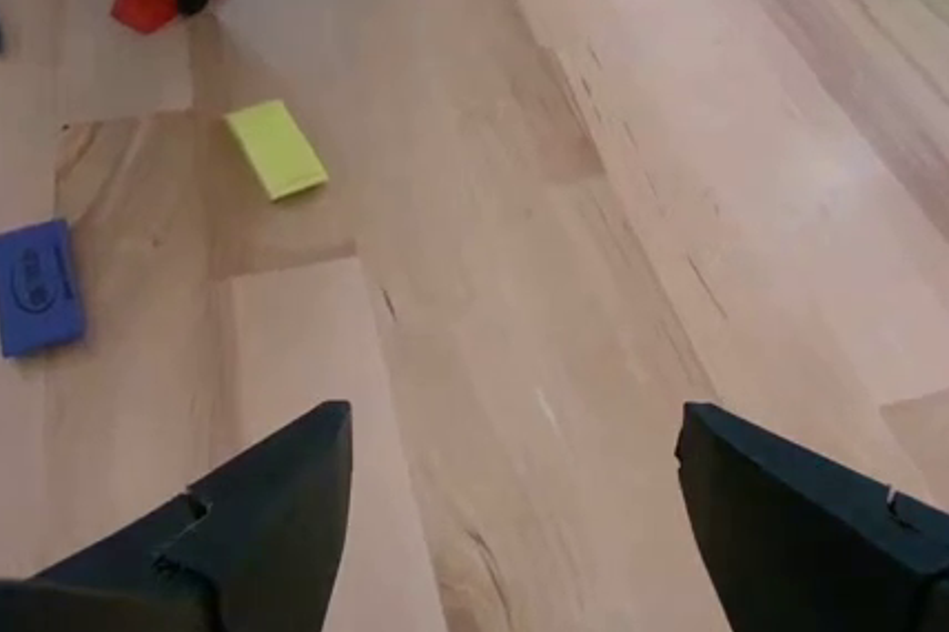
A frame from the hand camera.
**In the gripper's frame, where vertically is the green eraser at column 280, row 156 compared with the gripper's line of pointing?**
up by 0.7 inches

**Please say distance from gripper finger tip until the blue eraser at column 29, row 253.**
~6.9 inches

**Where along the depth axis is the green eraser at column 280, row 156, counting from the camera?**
~9.7 inches

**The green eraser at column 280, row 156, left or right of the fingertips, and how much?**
left by 2.8 inches

